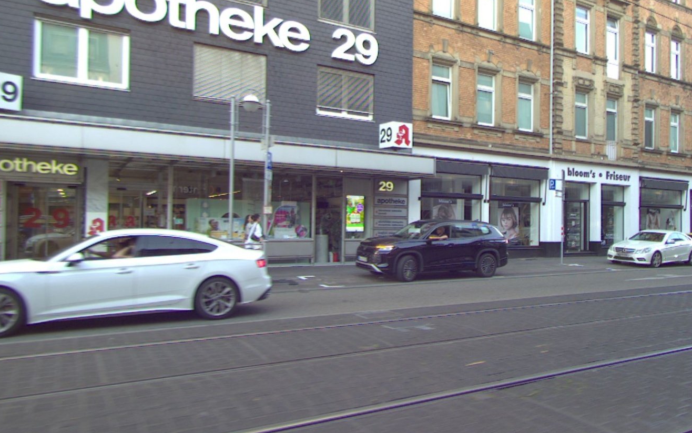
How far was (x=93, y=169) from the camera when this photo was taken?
47.0ft

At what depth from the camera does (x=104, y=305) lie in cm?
749

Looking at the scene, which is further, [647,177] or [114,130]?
[647,177]

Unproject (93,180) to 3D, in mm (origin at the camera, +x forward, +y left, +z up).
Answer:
(14354, 6771, 936)

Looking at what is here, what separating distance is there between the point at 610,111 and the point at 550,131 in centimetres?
458

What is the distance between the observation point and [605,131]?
24598mm

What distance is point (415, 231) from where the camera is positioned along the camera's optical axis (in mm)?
15983

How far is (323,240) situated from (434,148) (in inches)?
218

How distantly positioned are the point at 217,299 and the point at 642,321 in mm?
6364

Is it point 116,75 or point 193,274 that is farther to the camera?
point 116,75

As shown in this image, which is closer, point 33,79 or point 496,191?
point 33,79

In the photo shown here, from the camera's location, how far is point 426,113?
19.4 meters

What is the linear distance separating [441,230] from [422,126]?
5.80 m

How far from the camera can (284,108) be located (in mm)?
16744

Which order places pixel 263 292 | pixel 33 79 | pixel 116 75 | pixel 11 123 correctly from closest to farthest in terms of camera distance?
pixel 263 292
pixel 11 123
pixel 33 79
pixel 116 75

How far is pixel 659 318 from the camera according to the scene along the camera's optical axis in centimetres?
738

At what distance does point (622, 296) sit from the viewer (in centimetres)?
962

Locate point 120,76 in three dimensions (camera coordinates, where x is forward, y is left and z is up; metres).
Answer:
(14.71, 6.21, 3.74)

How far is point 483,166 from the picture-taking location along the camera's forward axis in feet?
67.1

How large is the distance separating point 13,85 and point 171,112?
3.79 meters

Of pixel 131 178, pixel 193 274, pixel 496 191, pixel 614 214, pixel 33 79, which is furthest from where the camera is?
pixel 614 214

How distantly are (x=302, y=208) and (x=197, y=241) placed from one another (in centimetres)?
947

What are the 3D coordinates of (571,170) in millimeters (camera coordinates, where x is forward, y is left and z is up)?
(22911, -10228, 2000)
